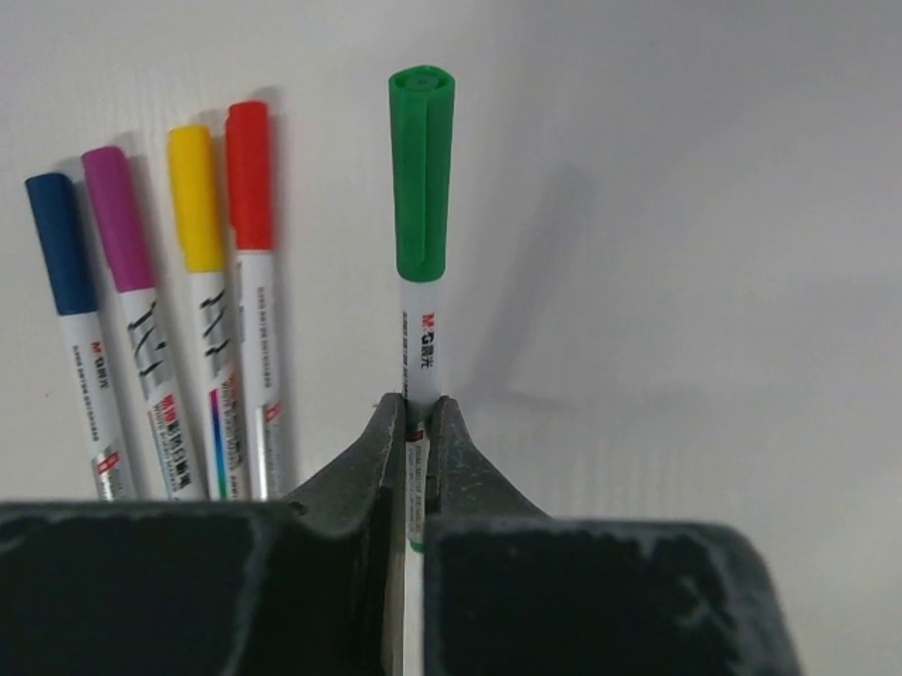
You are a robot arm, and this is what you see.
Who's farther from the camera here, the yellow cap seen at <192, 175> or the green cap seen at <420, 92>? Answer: yellow cap
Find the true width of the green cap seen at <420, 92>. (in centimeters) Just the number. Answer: 1.1
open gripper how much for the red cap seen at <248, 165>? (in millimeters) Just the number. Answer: 12
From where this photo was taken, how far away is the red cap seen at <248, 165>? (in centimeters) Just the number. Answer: 15.9
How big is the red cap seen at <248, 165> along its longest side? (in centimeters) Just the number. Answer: 4.2
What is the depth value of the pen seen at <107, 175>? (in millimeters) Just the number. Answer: 161
